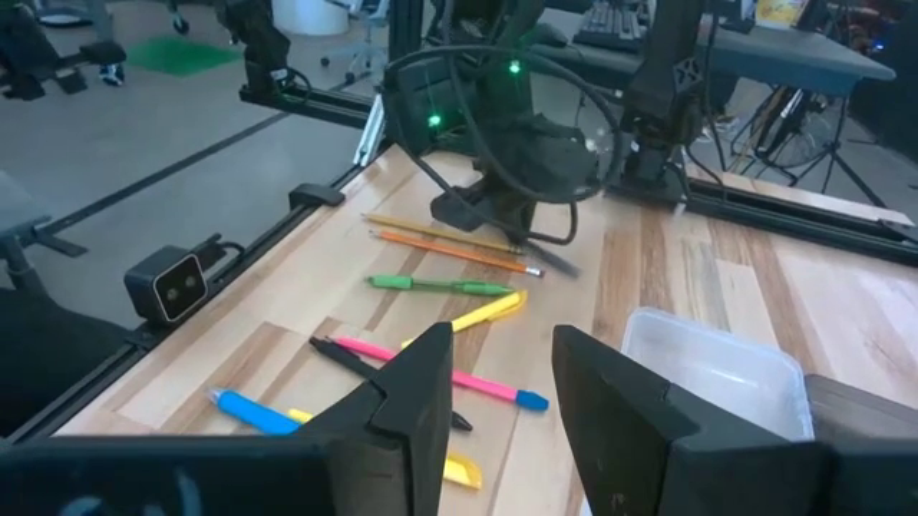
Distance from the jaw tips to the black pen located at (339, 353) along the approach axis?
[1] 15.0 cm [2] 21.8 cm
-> 2
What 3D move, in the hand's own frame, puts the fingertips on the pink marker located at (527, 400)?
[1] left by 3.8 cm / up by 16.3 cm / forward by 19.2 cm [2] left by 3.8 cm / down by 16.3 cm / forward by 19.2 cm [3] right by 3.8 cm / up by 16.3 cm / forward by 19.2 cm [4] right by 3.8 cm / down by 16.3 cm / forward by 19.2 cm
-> 4
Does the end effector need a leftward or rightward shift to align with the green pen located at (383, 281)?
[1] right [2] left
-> 2
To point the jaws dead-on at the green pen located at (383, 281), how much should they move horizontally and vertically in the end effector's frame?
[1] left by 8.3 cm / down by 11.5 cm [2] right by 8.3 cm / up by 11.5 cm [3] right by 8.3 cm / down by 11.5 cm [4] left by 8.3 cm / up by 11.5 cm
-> 1
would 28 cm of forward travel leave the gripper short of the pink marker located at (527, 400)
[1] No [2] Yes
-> 1
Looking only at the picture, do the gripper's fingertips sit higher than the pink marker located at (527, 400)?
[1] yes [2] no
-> 1
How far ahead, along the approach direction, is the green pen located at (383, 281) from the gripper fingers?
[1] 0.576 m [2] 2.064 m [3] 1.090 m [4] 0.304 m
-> 4
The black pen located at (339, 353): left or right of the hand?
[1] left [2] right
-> 1
